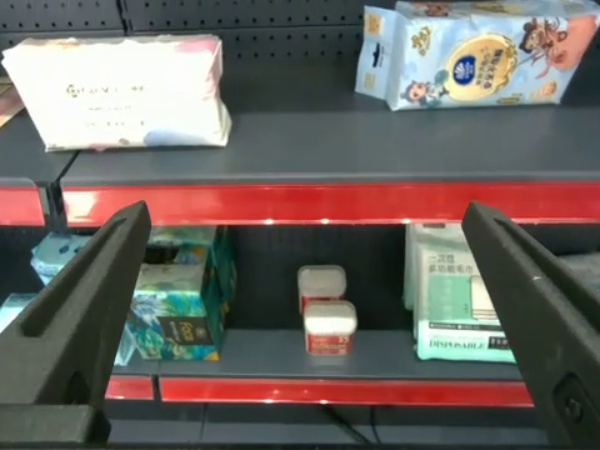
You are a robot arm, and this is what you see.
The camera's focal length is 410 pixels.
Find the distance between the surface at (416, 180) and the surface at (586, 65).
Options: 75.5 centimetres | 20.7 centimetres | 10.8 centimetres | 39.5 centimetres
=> 39.5 centimetres
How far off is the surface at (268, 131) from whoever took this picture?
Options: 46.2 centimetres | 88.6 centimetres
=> 46.2 centimetres
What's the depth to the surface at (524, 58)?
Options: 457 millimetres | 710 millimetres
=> 457 millimetres
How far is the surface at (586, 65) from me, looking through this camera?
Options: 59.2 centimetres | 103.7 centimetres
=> 59.2 centimetres
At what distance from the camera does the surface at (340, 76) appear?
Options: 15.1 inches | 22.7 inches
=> 22.7 inches
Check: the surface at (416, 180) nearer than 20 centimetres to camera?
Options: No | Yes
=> No
